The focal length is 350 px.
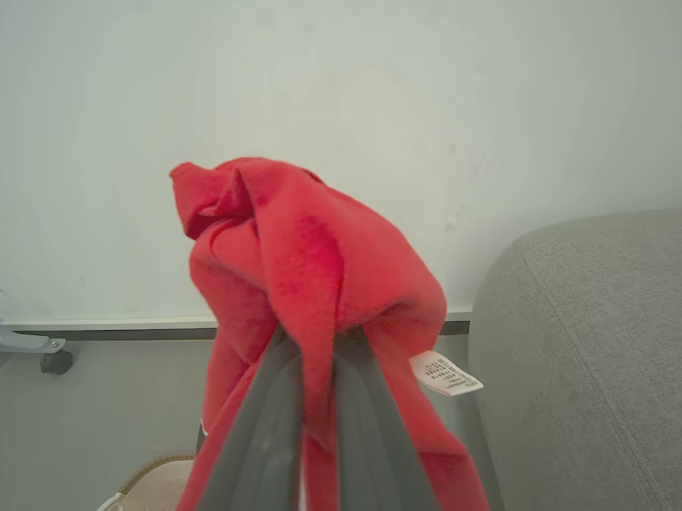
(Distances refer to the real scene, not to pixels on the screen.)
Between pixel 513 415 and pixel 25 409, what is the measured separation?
3.096 feet

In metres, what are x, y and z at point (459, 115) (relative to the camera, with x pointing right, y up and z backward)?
(0.155, 0.182, -0.463)

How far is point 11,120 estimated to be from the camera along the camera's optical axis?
0.54 metres

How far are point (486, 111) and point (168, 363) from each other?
2.516 ft

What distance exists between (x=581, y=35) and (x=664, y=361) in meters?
0.37

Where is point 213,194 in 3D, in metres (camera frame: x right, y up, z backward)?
(-0.041, 0.020, -0.112)

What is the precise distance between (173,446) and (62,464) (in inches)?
8.62

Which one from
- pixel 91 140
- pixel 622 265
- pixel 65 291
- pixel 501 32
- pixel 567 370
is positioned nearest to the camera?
pixel 567 370

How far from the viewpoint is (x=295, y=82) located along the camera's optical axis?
0.47 m

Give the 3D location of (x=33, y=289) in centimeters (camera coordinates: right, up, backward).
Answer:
(-71.4, -7.8, -75.5)

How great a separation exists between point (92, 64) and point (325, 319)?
23.49 inches

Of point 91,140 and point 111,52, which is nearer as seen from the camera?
point 111,52

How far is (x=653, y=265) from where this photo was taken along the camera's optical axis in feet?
0.96

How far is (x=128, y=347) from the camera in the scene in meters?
0.80

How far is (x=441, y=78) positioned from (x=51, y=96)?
565 mm

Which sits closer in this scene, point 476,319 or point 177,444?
point 476,319

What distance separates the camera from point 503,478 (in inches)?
13.16

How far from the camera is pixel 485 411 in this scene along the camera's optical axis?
397 millimetres

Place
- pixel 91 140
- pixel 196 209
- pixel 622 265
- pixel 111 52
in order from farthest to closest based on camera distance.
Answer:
pixel 91 140 > pixel 111 52 > pixel 622 265 > pixel 196 209

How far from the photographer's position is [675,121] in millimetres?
430

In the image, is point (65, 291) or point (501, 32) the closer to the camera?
point (501, 32)

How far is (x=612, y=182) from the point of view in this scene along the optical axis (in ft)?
1.58

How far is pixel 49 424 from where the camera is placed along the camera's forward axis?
2.107 feet
